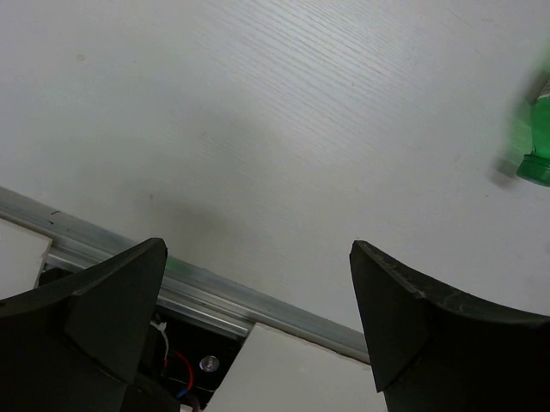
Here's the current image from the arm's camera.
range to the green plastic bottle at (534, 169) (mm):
284
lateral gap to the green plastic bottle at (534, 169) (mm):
right: 231
